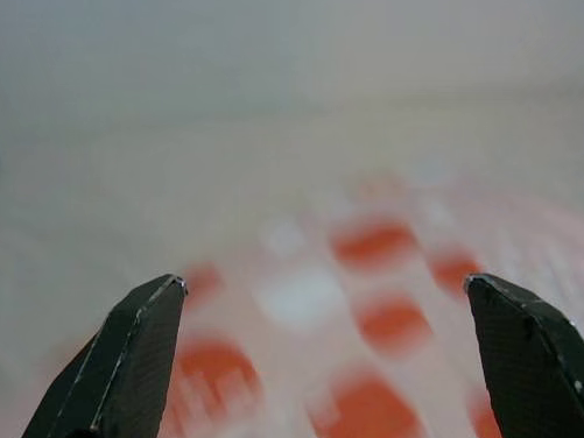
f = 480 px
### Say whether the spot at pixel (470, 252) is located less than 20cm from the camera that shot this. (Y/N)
N

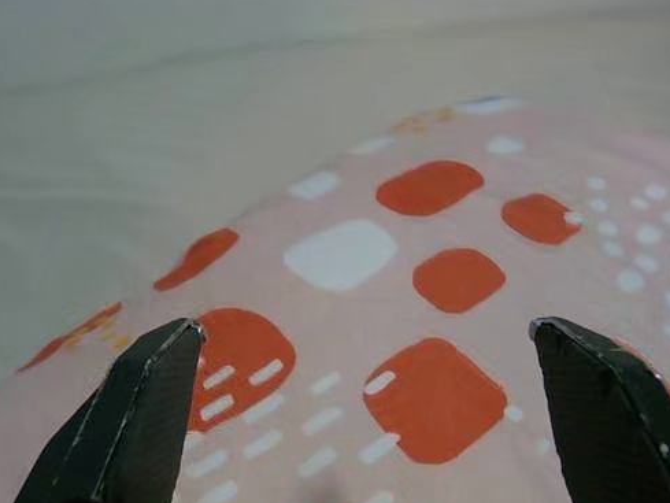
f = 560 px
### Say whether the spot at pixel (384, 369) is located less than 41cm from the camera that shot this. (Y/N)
Y

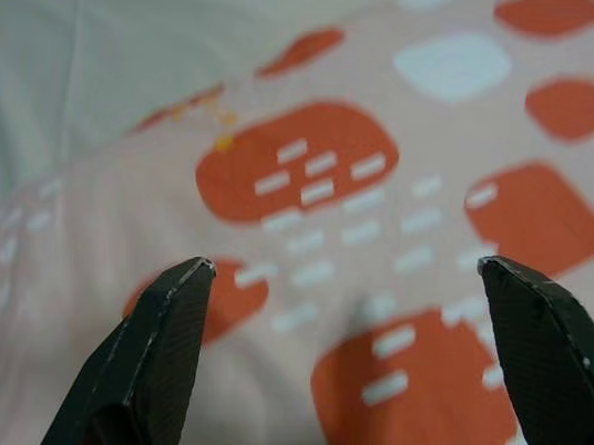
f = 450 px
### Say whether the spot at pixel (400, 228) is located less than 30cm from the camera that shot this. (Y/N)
Y

